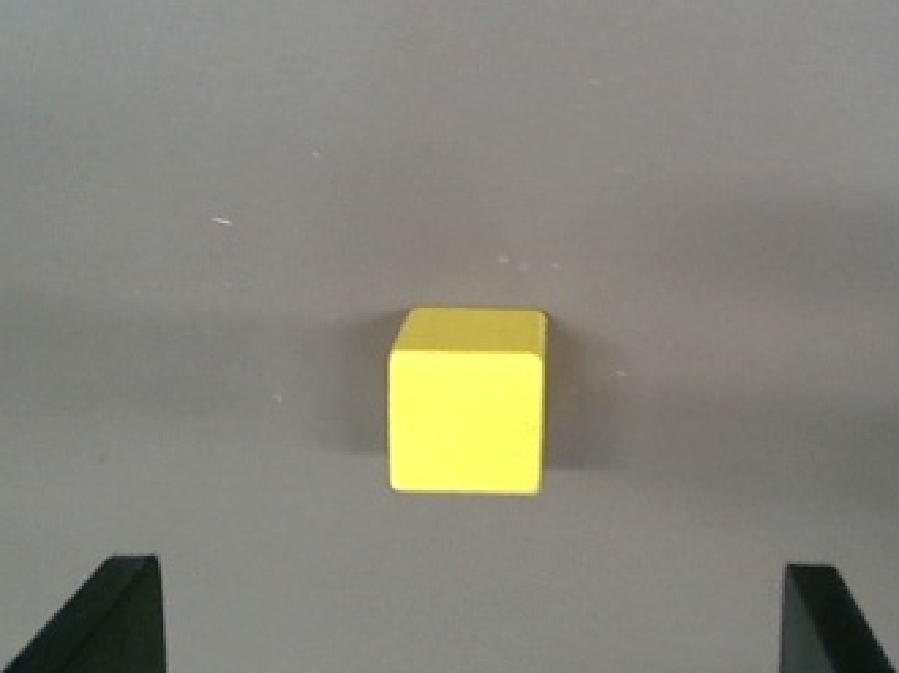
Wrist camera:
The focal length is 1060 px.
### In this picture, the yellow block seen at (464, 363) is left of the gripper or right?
Easy: left.

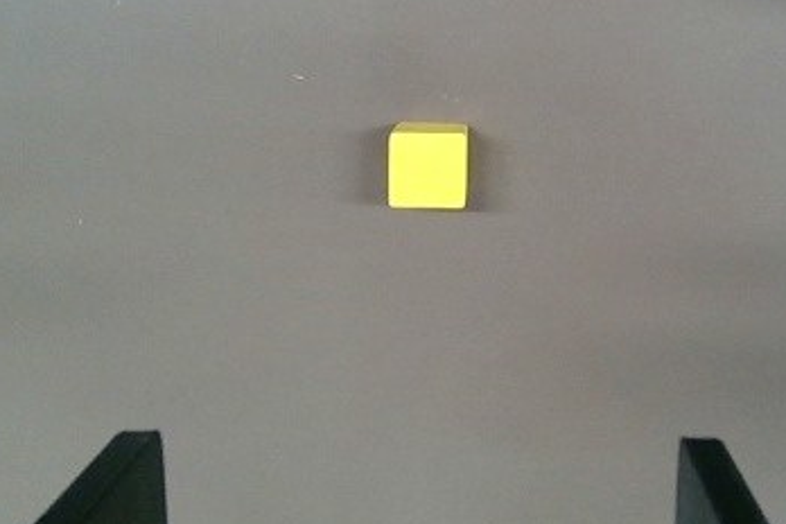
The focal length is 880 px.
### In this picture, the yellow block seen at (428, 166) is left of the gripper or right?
Easy: left.

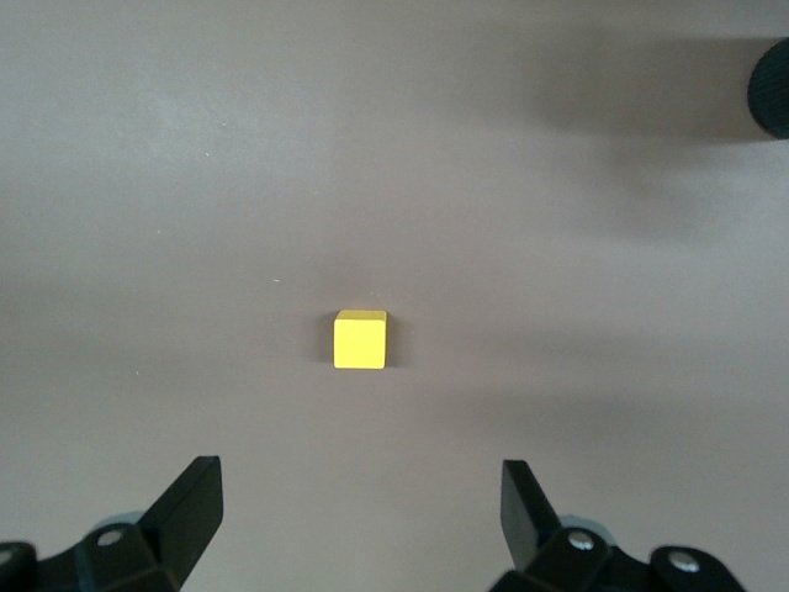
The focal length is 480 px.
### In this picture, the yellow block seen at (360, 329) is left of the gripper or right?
Easy: left.

